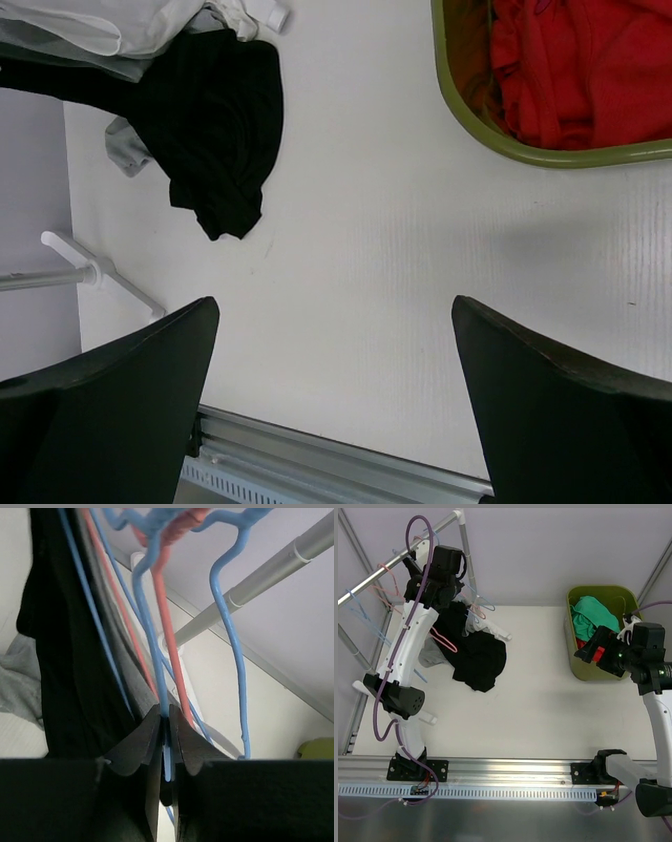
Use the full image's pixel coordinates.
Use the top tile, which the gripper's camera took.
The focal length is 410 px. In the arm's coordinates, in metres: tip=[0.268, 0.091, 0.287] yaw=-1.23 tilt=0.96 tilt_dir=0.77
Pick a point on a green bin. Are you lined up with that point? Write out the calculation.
Green bin: at (453, 95)
Spot straight below the gripper: (488, 266)
Gap right in the image ≈ 0.015 m (measured in the arm's xy plane; from this camera angle, the point appears left of the landing spot)
Gap up in the image ≈ 0.105 m
Image right, in the arm's axes = (cos(yaw), sin(yaw)) = (cos(-1.23), sin(-1.23)) = (0.334, -0.942)
Image up, in the arm's axes = (-sin(yaw), cos(yaw)) = (0.942, 0.334)
Move = gap right * image right + gap up * image up = 0.015 * (0.334, -0.942) + 0.105 * (0.942, 0.334) = (0.104, 0.021) m
New position = tip + move = (0.268, 0.091) + (0.104, 0.021) = (0.372, 0.112) m
Length of the move = sqrt(0.104^2 + 0.021^2) = 0.106 m
Lined up (within 0.02 m)? 0.106 >= 0.02, so no
